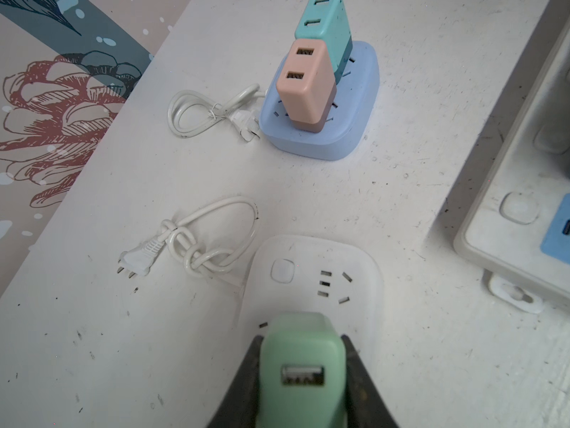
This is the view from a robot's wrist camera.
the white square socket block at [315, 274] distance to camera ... 16.6 centimetres
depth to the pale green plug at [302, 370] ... 7.2 centimetres
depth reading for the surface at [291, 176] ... 23.2 centimetres
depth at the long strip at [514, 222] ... 12.2 centimetres
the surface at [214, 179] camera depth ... 27.7 centimetres
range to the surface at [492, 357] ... 13.5 centimetres
